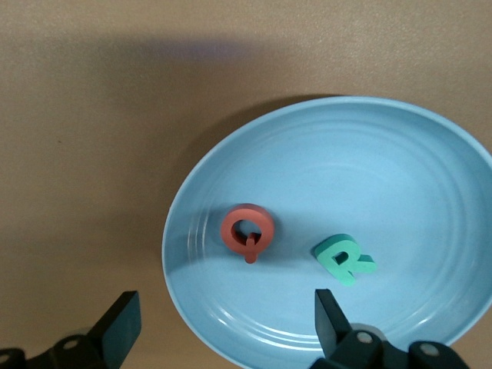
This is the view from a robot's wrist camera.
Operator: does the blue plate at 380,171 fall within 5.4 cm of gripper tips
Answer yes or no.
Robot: no
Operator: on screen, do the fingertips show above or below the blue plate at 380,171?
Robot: below
